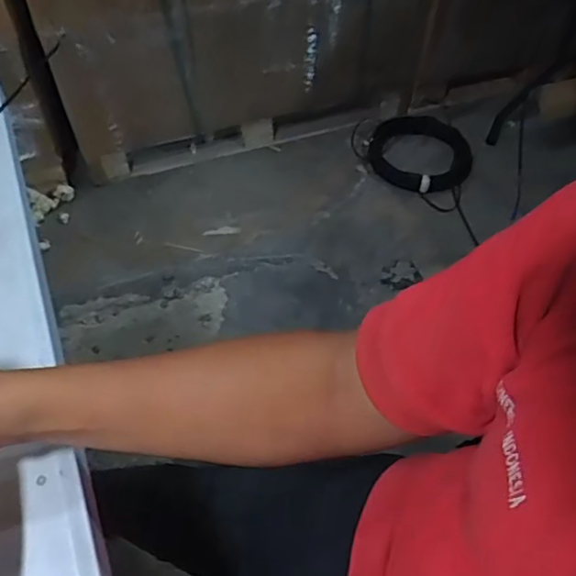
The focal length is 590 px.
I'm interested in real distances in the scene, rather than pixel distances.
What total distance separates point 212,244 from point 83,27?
58.4cm

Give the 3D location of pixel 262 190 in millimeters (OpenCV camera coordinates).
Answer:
(-71, -276, 1676)

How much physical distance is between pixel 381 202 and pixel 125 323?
74.7cm

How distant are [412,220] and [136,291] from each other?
73.7 centimetres

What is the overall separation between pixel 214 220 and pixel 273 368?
124.0 centimetres

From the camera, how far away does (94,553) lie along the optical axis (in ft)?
1.365

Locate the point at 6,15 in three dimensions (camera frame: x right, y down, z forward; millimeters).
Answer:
(-586, -569, 1237)

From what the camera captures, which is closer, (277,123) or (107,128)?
(107,128)

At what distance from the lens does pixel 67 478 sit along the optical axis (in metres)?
0.448

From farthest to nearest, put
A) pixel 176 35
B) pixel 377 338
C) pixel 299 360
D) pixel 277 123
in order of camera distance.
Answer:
pixel 277 123 → pixel 176 35 → pixel 299 360 → pixel 377 338

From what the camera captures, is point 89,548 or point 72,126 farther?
point 72,126

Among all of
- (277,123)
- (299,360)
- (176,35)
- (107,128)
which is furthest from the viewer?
(277,123)

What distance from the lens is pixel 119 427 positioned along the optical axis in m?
0.396

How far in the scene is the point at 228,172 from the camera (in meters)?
1.702

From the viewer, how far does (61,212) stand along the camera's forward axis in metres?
1.608

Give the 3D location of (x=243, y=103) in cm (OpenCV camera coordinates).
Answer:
(-12.2, -50.7, 162.7)

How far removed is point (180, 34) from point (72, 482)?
1197 mm

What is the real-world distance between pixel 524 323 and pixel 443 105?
1755 millimetres

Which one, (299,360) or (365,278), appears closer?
(299,360)

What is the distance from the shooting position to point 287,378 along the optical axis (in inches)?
16.79

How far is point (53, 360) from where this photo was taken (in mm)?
508

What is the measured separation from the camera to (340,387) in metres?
0.431

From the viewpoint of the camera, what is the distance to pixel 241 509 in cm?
63.8
